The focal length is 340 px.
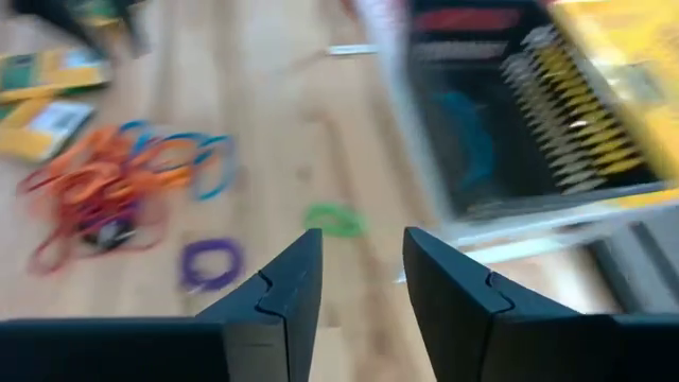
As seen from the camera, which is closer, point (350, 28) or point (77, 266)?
point (77, 266)

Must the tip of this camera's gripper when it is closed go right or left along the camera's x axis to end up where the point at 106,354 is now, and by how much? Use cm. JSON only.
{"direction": "left", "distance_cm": 3.3}

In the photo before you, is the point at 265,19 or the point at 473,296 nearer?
the point at 473,296

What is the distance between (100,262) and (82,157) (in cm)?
11.1

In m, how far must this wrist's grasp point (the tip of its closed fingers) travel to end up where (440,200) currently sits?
0.120

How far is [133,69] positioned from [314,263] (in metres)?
0.428

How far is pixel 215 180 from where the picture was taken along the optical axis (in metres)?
0.353

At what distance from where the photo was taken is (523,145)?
0.804 feet

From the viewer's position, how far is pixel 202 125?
1.248ft

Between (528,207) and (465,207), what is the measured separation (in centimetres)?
3.6

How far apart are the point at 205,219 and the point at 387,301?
191 mm

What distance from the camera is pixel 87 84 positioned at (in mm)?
367

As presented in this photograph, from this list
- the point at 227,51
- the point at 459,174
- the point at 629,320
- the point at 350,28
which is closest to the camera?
the point at 629,320

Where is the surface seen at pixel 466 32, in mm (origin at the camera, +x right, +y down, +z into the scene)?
(91, -112, 245)

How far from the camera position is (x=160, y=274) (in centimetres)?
30.7

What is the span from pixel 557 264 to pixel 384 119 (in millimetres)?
245

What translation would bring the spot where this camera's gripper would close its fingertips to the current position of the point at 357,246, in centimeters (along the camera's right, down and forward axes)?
(0.8, 3.8, 23.2)

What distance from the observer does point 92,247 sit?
0.308m

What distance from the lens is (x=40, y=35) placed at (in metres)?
0.408

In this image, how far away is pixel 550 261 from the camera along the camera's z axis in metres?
0.358

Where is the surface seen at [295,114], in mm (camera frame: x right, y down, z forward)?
(-49, -87, 403)

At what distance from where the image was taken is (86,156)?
0.340 metres

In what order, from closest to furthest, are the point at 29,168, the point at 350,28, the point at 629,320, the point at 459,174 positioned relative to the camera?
the point at 629,320
the point at 459,174
the point at 29,168
the point at 350,28

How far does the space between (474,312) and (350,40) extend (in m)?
0.461

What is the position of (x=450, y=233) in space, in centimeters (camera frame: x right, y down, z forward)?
(6.8, 2.7, 20.8)

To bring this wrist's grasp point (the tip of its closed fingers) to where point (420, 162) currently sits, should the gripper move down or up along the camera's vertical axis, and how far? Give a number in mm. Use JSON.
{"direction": "up", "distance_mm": 36}

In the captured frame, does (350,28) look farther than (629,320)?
Yes
